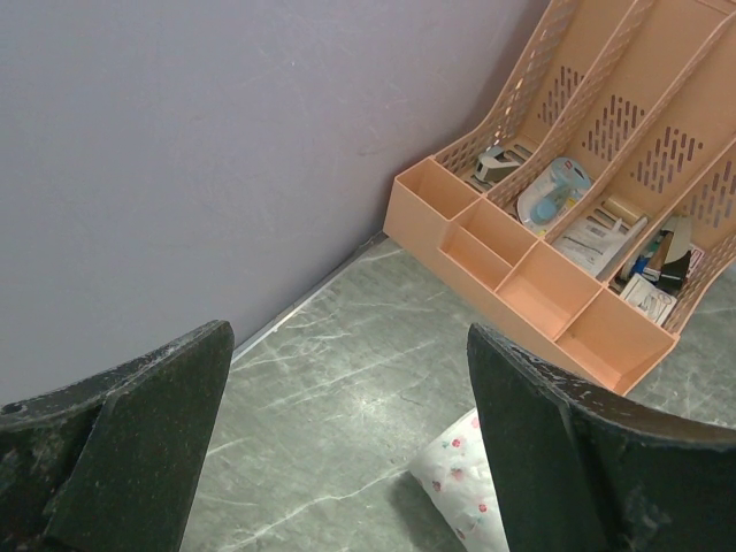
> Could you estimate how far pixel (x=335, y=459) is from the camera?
41.0 centimeters
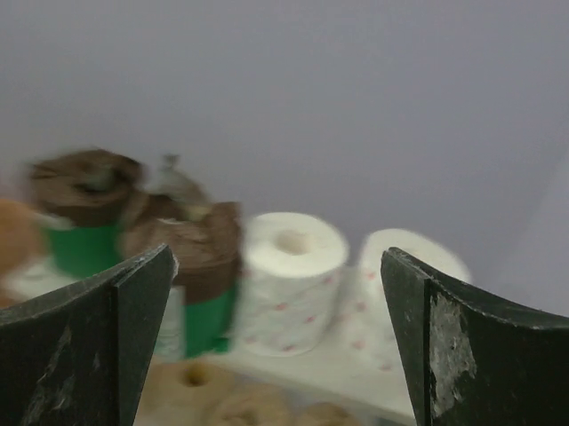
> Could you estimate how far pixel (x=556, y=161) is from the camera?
51.9 centimeters
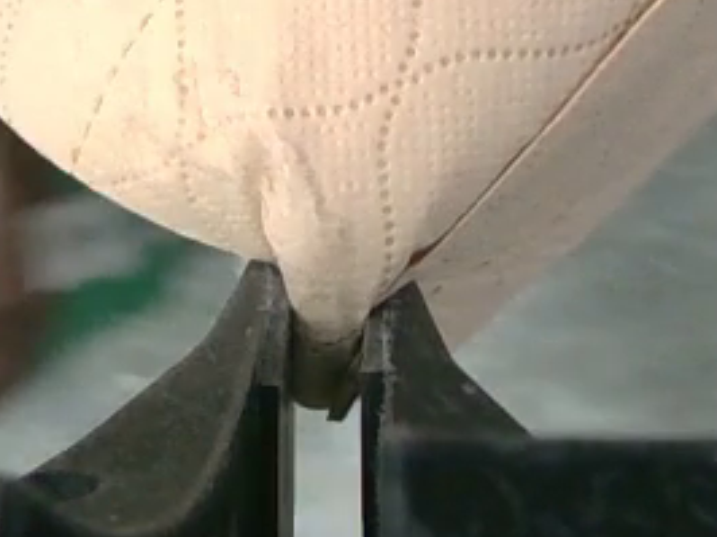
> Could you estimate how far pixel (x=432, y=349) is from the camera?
11.1 centimeters
